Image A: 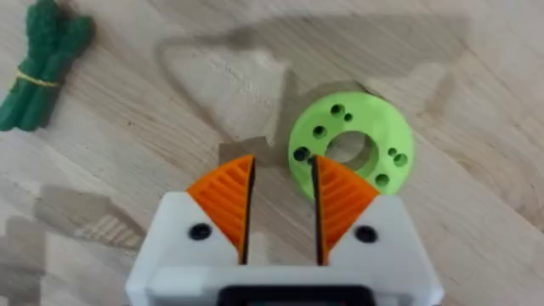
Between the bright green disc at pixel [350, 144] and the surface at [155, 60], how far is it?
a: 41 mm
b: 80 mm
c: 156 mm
c
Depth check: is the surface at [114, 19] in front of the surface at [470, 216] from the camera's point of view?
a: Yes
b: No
a
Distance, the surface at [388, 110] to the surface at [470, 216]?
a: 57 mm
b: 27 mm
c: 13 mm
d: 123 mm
d
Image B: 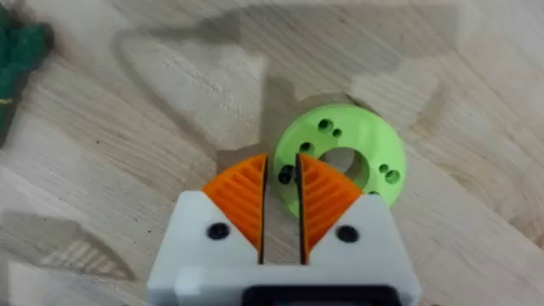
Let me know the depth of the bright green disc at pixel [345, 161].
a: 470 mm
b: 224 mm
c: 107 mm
b
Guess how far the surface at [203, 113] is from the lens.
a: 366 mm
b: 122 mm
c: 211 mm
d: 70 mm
c
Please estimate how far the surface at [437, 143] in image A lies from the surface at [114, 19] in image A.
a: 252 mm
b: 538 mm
a
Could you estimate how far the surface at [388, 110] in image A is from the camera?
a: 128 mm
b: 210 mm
b
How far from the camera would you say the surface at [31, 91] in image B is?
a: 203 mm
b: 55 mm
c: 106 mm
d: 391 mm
a
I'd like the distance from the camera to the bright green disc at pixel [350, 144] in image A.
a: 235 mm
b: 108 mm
a
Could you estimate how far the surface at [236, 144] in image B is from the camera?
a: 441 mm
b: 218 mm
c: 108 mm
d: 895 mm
b
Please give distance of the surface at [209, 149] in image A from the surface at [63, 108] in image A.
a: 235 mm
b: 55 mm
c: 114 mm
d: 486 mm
c
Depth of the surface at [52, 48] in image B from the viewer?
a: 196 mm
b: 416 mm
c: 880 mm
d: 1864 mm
a
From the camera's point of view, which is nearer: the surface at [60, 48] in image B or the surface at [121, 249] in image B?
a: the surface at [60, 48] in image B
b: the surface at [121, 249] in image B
a
